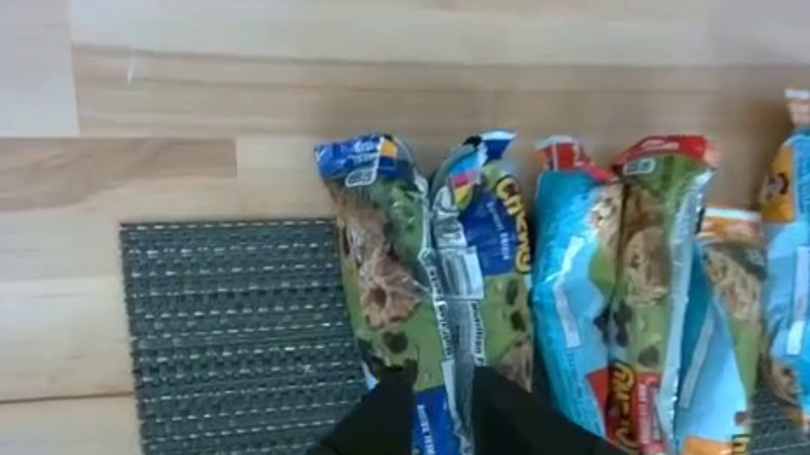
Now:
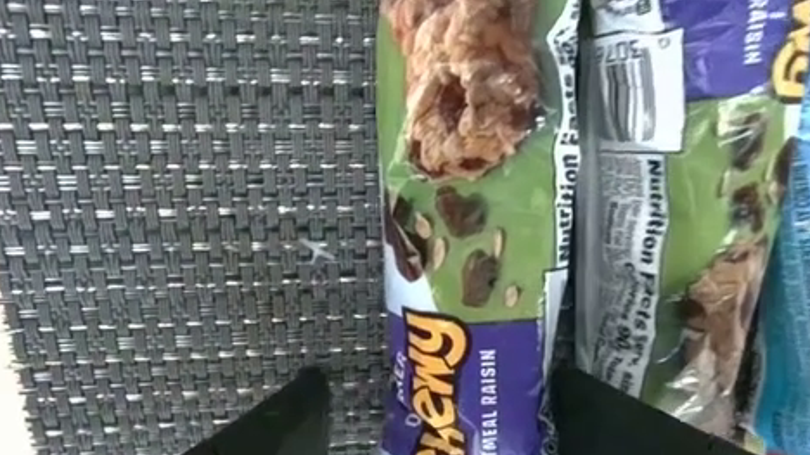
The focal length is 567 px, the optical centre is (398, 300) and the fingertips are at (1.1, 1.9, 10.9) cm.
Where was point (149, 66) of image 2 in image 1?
[221, 284]
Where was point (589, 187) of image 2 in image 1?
[449, 319]
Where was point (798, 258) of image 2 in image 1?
[550, 354]
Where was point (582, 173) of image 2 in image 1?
[447, 313]
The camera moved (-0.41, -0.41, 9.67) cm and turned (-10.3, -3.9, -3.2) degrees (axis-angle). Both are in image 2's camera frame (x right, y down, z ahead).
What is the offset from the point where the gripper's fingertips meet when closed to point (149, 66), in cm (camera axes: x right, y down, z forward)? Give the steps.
Same point in image 1: (221, 284)
Lens distortion: small
With the camera's turn undone = (221, 284) rotated by (10.3, 3.9, 3.2) degrees = (263, 173)
Shift in x = 263 - 149 = 114 px
Pixels from centre = 263 - 398 = -135 px
Depth = (focal length * move right - pixels from centre * move ahead) / shift = (567 * (-0.41) - (-135) * 9.67) / 114 = (-232.47 - (-1305.45)) / 114 = 1072.98 / 114 = 9.4 cm
Right of the camera = (x - centre x) * depth / focal length = (149 - 398) * 9.4 / 567 = -4.1 cm
Down from the camera = (y - centre y) * depth / focal length = (66 - 300) * 9.4 / 567 = -3.9 cm
Offset = (right, down, depth) - fingertips = (-4.1, -3.9, 9.4) - (1.1, 1.9, 10.9) = (-5.2, -5.8, -1.5) cm
Between the fingers? no
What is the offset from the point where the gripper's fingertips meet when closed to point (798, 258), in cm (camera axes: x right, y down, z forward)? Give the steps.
Same point in image 1: (550, 354)
Lens distortion: small
With the camera's turn undone = (550, 354) rotated by (10.3, 3.9, 3.2) degrees = (591, 262)
Shift in x = 591 - 798 = -207 px
Pixels from centre = 591 - 398 = 193 px
Depth = (focal length * move right - pixels from centre * move ahead) / shift = (567 * (-0.41) - 193 * 9.67) / (-207) = (-232.47 - 1866.31) / (-207) = -2098.78 / (-207) = 10.1 cm
Right of the camera = (x - centre x) * depth / focal length = (798 - 398) * 10.1 / 567 = 7.1 cm
Down from the camera = (y - centre y) * depth / focal length = (258 - 300) * 10.1 / 567 = -0.7 cm
Offset = (right, down, depth) - fingertips = (7.1, -0.7, 10.1) - (1.1, 1.9, 10.9) = (6.0, -2.6, -0.8) cm
Between the fingers? no
